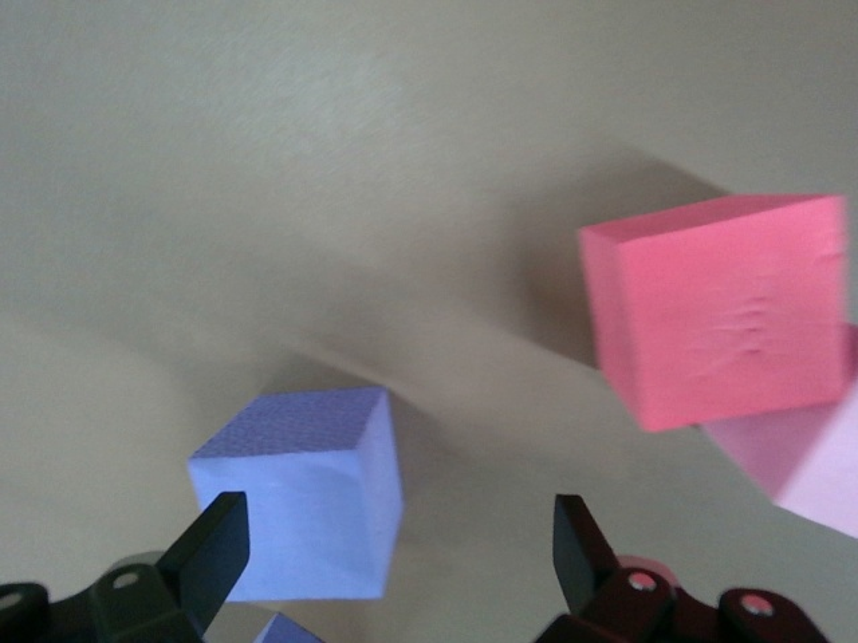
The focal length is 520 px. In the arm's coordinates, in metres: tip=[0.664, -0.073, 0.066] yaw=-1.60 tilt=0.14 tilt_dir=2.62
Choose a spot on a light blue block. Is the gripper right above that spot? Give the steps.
Light blue block: pixel (311, 454)
Where the gripper would land: (421, 431)
Error right in the picture ≈ -0.033 m
Error up in the picture ≈ 0.017 m (measured parallel to the ground, though from here the point appears below the landing spot)
Picture right, in the arm's axes = (cos(yaw), sin(yaw)) = (cos(-1.60), sin(-1.60)) = (-0.029, -1.000)
Picture up, in the arm's axes = (-sin(yaw), cos(yaw)) = (1.000, -0.029)
Move = error right × picture right + error up × picture up = -0.033 × (-0.029, -1.000) + 0.017 × (1.000, -0.029) = (0.018, 0.033) m
Goal = tip + move = (0.664, -0.073) + (0.018, 0.033) = (0.682, -0.040) m
Length of the move = √(0.018² + 0.033²) = 0.038 m
Lined up (within 0.02 m)? 0.038 ≥ 0.02, so no
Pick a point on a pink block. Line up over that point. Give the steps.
Pink block: pixel (719, 294)
Where the gripper would land: (421, 431)
Error right in the picture ≈ 0.095 m
Error up in the picture ≈ 0.072 m
Picture right, in the arm's axes = (cos(yaw), sin(yaw)) = (cos(-1.60), sin(-1.60)) = (-0.029, -1.000)
Picture up, in the arm's axes = (-sin(yaw), cos(yaw)) = (1.000, -0.029)
Move = error right × picture right + error up × picture up = 0.095 × (-0.029, -1.000) + 0.072 × (1.000, -0.029) = (0.069, -0.097) m
Goal = tip + move = (0.664, -0.073) + (0.069, -0.097) = (0.733, -0.170) m
Length of the move = √(0.069² + (-0.097)²) = 0.119 m
Lined up to begin with (within 0.02 m)? 0.119 ≥ 0.02, so no
